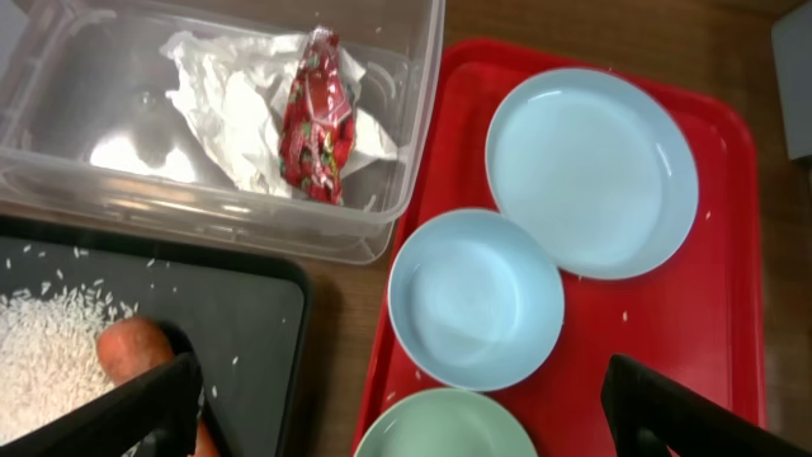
Does the orange carrot located at 133,349 or the red wrapper located at 317,121 sit farther from the camera? The red wrapper
Ignore everything else; how wide is the red wrapper located at 317,121? 0.049 metres
So how far away from us is the crumpled white napkin located at 223,88 in this picture? 0.295 metres
